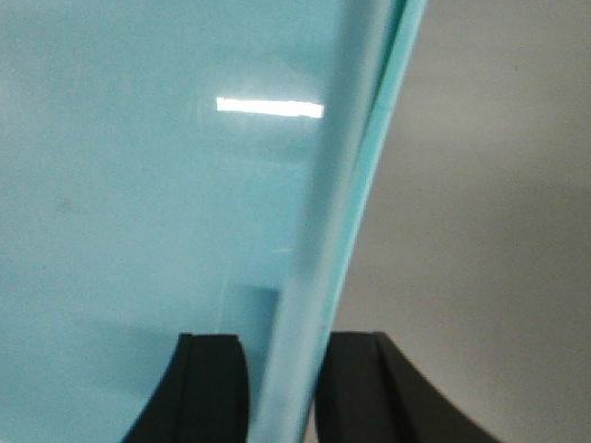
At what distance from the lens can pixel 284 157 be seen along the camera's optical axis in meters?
0.20

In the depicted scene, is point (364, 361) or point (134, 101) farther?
point (134, 101)

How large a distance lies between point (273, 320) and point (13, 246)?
105mm

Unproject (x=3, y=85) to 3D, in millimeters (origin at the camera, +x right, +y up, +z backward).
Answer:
(-109, 51, -206)

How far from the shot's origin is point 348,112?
0.12 m

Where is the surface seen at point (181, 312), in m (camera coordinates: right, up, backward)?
(-0.042, -0.034, -0.204)

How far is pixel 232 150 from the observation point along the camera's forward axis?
194 mm

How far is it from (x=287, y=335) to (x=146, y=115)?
0.12 meters

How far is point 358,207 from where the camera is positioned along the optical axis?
1.333 feet

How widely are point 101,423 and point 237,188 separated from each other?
0.359 ft

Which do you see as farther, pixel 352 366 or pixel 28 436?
pixel 28 436

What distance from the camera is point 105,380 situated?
0.21 m

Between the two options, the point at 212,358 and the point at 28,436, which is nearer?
the point at 212,358

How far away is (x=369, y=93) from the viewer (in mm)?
108

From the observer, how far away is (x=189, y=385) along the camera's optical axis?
0.300 ft

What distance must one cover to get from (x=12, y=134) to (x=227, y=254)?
94 mm

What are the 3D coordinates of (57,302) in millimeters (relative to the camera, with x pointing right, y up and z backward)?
(-91, -31, -210)

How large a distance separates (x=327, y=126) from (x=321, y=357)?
75 millimetres

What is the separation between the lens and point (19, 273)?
0.21 m

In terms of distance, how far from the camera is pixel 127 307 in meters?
0.20

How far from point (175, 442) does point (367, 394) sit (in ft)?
0.11
